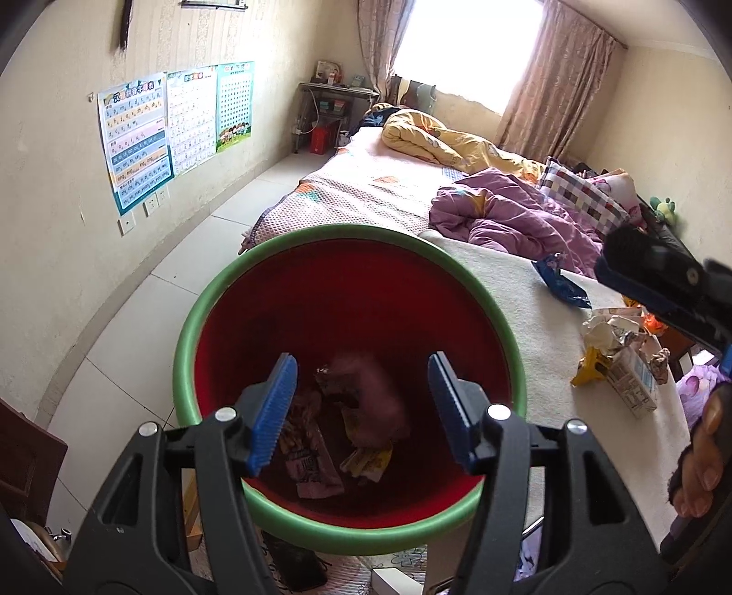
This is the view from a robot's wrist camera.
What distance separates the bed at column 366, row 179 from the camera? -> About 1201 mm from the camera.
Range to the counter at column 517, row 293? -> It's about 316 mm away.
